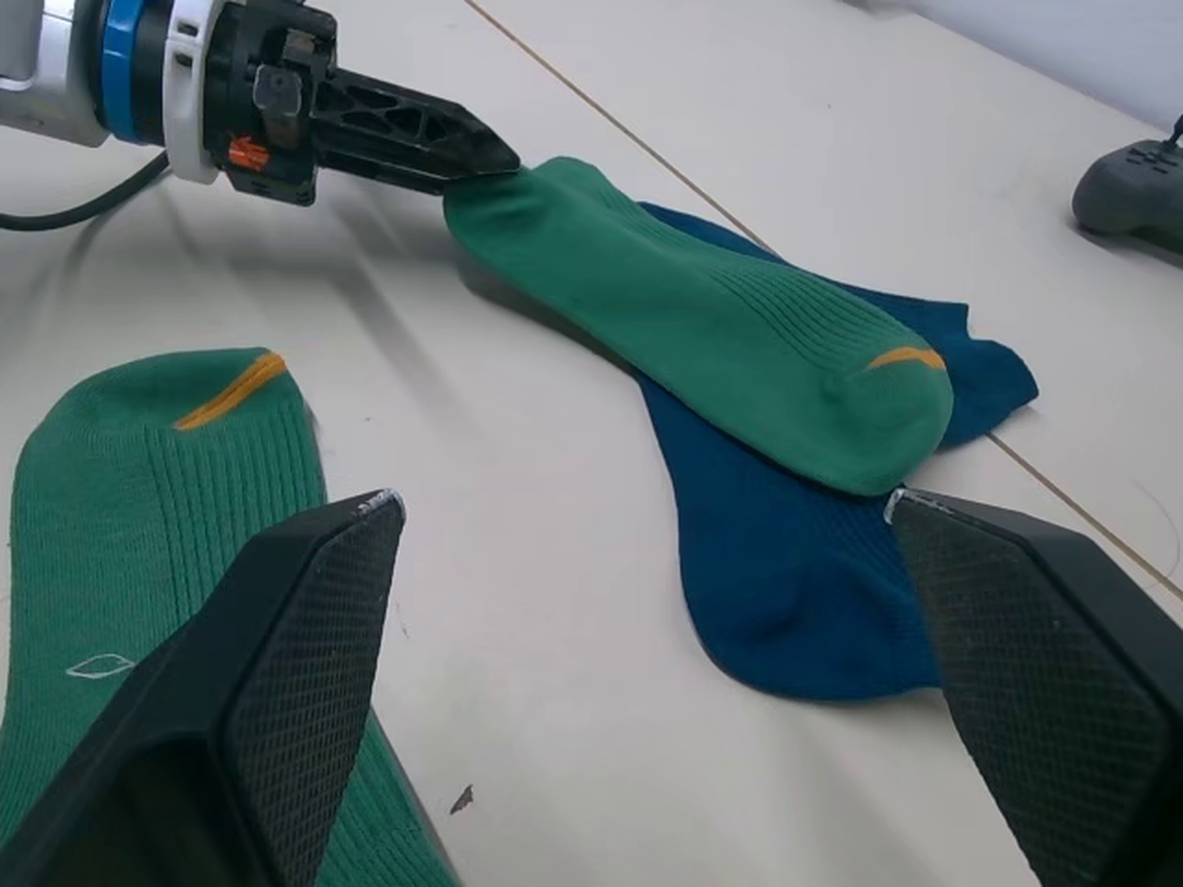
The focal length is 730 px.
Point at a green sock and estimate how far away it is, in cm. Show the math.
Pixel: (803, 370)
Opposite edges: (469, 181), (935, 447)
Size in the image = √((935 − 469)² + (447 − 181)²) = 537 px
Actual size ≈ 20.5 cm
Distance = focal length × actual size / size in the image = 730 × 20.5 / 537 = 27.9 cm
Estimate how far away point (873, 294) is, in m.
0.333
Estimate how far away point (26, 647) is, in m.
0.177
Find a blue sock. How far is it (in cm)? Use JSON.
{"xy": [795, 577], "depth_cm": 21.4}
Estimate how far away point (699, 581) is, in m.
0.215
